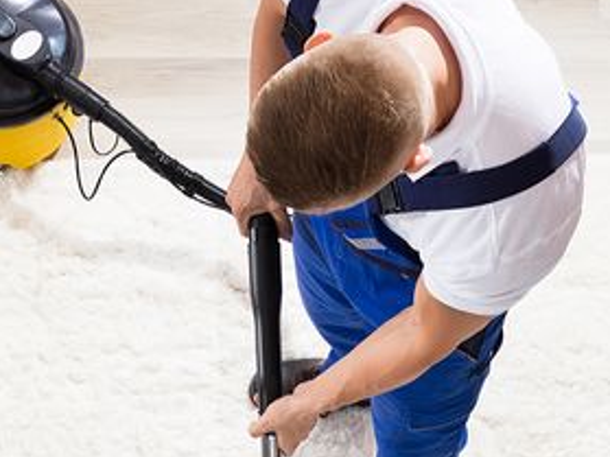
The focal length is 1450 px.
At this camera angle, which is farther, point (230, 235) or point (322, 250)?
point (230, 235)

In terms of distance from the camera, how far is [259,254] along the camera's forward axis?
6.58 feet

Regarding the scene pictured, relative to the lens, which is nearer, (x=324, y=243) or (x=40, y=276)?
(x=324, y=243)

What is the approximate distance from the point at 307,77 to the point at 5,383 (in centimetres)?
147

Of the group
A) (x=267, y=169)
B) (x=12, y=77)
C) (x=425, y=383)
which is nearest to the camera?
(x=267, y=169)

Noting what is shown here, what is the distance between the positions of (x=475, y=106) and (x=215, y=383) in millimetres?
1318

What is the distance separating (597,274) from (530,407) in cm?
30

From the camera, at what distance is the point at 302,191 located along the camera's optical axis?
1396 millimetres

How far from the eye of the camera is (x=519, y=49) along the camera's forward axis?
1514mm

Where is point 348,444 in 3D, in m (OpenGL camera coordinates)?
(0.08, -0.40, -2.64)

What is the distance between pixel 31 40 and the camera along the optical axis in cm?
253

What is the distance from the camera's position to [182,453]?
103 inches

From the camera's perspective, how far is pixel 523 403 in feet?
8.82

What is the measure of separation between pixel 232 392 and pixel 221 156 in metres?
0.48

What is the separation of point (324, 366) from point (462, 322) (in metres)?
0.85

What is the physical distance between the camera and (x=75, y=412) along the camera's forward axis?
263 centimetres

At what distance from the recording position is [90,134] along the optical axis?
2.83 meters

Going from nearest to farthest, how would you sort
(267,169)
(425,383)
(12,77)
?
1. (267,169)
2. (425,383)
3. (12,77)

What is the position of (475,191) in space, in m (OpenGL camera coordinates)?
(0.17, 0.04, -1.50)

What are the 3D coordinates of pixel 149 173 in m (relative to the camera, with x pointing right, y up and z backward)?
(-0.30, 0.11, -2.81)

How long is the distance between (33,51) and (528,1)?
1.06 m

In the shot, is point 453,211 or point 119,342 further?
point 119,342

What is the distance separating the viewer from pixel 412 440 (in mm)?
2062
